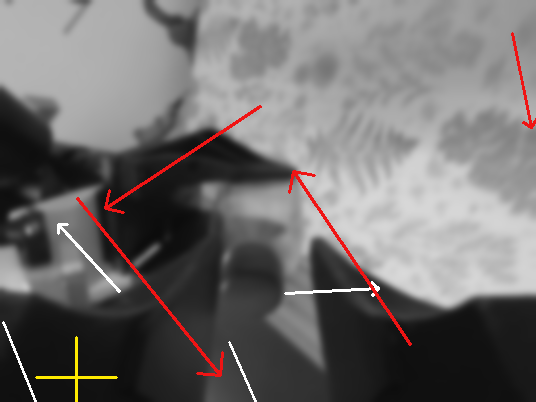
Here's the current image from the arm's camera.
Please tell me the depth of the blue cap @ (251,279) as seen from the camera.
6 inches.
